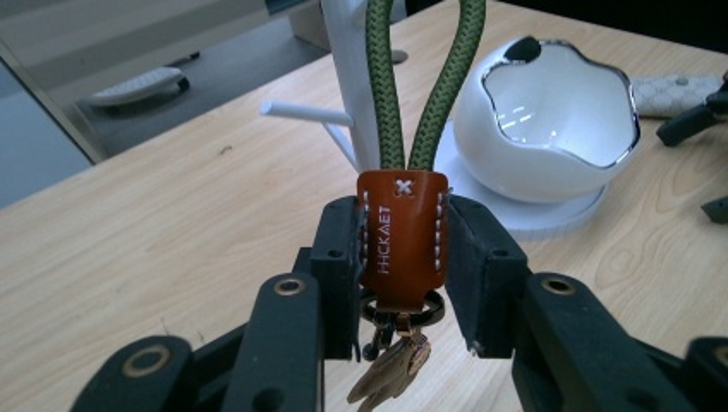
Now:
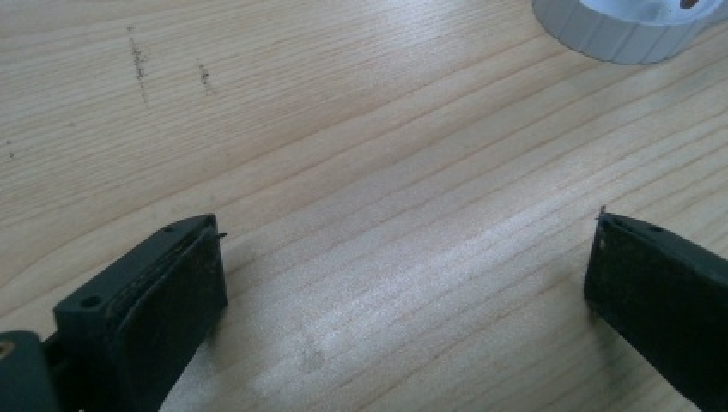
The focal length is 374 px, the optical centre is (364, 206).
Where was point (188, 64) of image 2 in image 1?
[192, 333]
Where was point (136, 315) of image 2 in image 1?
on the gripper
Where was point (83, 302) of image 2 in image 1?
on the gripper
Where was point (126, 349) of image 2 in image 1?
on the gripper
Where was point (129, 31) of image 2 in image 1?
[161, 320]
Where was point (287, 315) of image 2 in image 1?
out of view
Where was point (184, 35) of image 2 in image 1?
[188, 316]
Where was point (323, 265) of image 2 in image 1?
out of view
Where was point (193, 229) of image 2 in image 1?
on the gripper
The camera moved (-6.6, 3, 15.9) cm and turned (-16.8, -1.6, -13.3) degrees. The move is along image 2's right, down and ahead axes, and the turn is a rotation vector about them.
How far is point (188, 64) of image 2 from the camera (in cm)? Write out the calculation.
Match in image 1: (192, 333)
Lens distortion: small
Corrected for the turn = (192, 333) rotated by (16.8, 1.6, 13.3) degrees = (200, 180)
Disparity in y = 180 − 64 = 116 px
Pixels from centre = 180 − 206 = -26 px
Depth = (focal length × move down − pixels from centre × move ahead) / disparity = (374 × 3 − (-26) × 15.9) / 116 = (1122 − (-413.4)) / 116 = 1535.4 / 116 = 13.2 cm
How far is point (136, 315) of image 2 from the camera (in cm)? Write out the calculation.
Match in image 1: it moves with the camera, so can't triangulate
Estimated depth ≈ 5.8 cm
